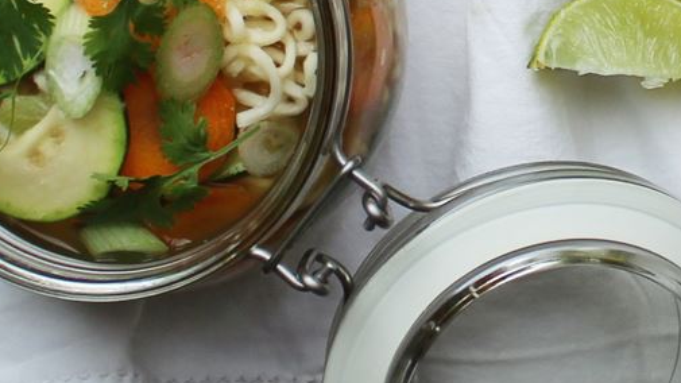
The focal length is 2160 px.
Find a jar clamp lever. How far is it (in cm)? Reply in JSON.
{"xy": [318, 259], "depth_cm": 42.2}
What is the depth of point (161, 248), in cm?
42.5
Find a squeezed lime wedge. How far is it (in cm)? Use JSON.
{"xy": [633, 38], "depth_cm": 47.6}
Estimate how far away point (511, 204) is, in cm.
42.4
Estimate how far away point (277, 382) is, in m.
0.49
